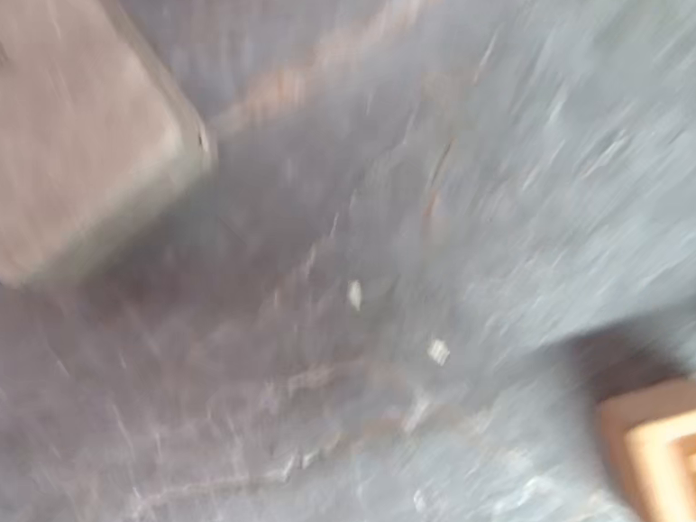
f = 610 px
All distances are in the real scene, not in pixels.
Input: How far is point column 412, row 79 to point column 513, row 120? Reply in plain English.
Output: Close to 32 mm.
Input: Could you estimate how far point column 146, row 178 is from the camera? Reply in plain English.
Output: It's 160 mm away.
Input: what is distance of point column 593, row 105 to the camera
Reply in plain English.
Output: I'd say 178 mm.
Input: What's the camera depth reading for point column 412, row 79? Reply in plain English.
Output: Looks like 185 mm.
